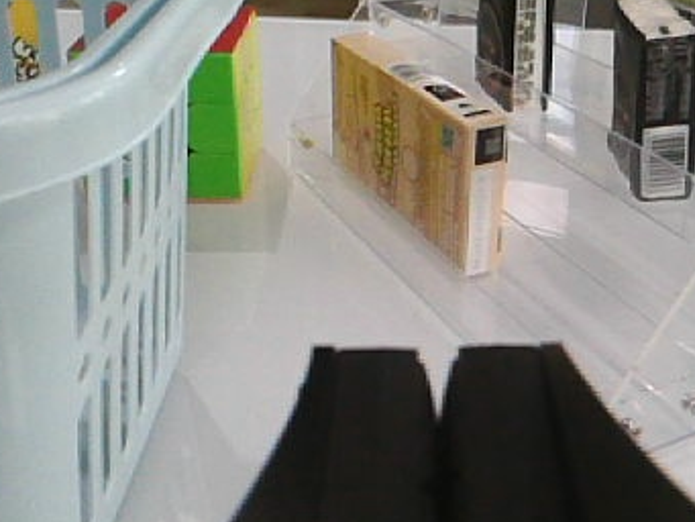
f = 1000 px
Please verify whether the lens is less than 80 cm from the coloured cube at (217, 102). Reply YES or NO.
YES
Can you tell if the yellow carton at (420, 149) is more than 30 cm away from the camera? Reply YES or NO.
YES
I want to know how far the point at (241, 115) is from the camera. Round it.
57 cm
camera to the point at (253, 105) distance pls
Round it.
61 cm
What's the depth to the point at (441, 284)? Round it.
51 cm
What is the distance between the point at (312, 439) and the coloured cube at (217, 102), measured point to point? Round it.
47 cm
